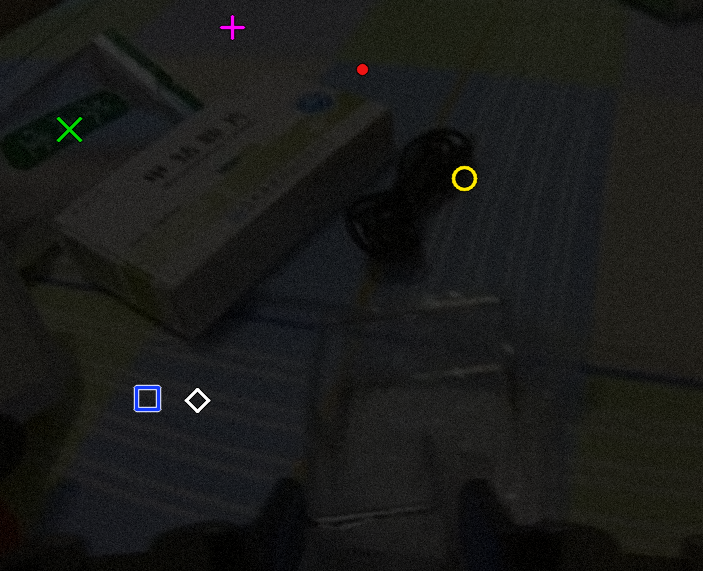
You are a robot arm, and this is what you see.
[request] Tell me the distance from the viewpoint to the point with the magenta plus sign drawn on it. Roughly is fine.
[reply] The z-distance from the camera to the point with the magenta plus sign drawn on it is 41 cm.
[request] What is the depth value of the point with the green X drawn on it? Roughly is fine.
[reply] The distance from the camera to the point with the green X drawn on it is 27 cm.
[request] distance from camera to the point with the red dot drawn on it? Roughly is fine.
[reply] The camera's distance to the point with the red dot drawn on it comes out to 35 cm.
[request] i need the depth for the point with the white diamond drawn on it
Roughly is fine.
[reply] The point with the white diamond drawn on it is at a depth of 22 cm.
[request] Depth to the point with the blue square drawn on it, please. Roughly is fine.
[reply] The camera's distance to the point with the blue square drawn on it comes out to 22 cm.
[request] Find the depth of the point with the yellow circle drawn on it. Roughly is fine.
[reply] Measured from the camera, the point with the yellow circle drawn on it is 28 cm away.
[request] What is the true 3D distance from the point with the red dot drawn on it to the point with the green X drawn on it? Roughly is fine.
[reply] The straight-line distance between the point with the red dot drawn on it and the point with the green X drawn on it is 15 cm.
